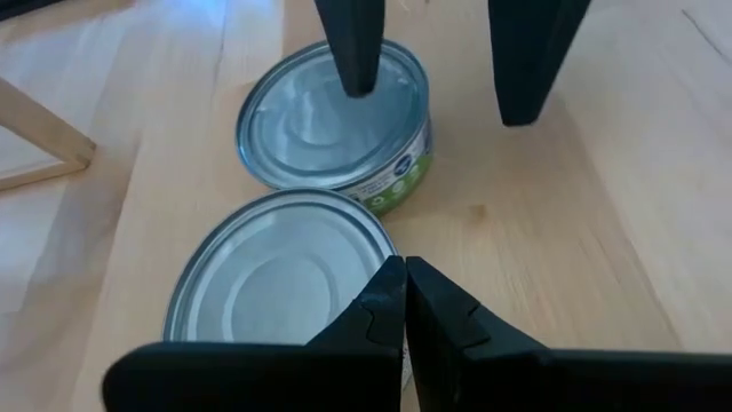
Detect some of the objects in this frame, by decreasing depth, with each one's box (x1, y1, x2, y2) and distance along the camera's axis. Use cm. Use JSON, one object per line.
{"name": "wooden frame", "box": [0, 78, 96, 190], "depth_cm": 19.6}
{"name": "silver tin can", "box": [237, 40, 432, 215], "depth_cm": 15.3}
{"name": "silver tin can", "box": [164, 189, 397, 344], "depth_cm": 12.9}

